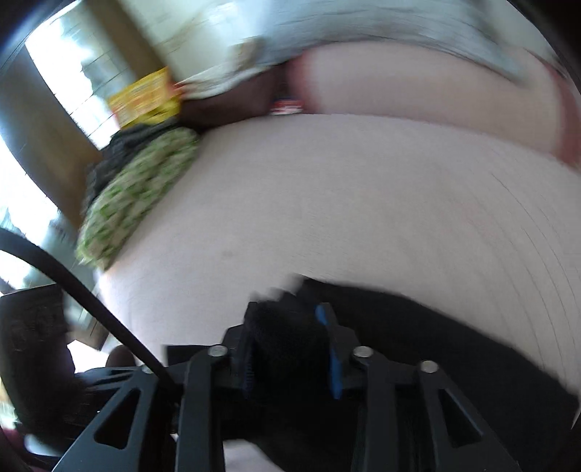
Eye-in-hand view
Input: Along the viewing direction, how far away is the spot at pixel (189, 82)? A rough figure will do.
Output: Around 22 inches
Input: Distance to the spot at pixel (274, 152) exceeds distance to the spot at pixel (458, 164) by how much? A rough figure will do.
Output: Around 7 inches
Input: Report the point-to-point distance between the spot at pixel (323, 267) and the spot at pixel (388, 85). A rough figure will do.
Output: Around 16 inches
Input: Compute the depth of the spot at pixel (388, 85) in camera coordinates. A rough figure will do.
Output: Around 13 inches
